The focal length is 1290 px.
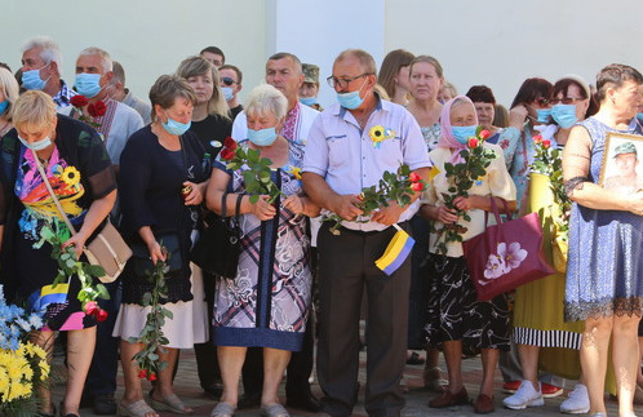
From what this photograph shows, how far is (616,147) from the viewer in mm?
7123

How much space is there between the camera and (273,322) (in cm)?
737

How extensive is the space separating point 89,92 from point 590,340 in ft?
10.9

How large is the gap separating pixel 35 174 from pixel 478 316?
286 cm

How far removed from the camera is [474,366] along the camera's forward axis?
9663mm

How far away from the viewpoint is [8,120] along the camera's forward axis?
24.6 ft

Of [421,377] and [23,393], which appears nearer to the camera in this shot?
[23,393]

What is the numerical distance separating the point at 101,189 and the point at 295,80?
5.91 ft

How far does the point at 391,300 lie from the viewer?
7243 mm

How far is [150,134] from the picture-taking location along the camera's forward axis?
23.9 feet

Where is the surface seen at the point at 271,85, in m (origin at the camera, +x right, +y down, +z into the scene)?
(-0.30, -0.75, 7.88)

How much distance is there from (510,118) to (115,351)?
3.66 meters

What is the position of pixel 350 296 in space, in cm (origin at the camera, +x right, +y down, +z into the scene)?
(16, 49, 732)

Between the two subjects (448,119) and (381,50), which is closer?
(448,119)

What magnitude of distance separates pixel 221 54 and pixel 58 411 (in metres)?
3.83

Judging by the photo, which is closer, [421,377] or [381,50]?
[421,377]

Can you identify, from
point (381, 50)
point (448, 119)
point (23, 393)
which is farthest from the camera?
point (381, 50)

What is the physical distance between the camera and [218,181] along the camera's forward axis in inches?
290

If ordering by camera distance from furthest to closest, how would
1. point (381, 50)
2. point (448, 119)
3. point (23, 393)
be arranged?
point (381, 50) → point (448, 119) → point (23, 393)

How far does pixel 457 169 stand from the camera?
25.4 ft

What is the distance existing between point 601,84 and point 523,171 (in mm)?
1192

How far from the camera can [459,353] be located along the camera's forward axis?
26.2ft

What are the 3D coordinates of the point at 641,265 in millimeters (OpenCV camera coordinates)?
(1751, 310, 7214)
